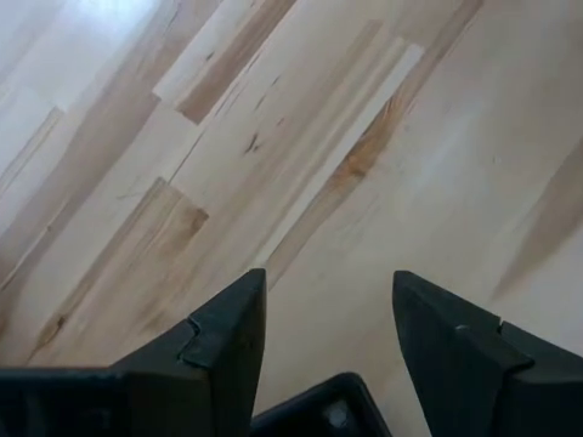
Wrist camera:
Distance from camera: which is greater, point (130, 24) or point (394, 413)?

point (130, 24)

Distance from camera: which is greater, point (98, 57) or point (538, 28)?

point (98, 57)

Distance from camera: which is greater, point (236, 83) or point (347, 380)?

point (236, 83)

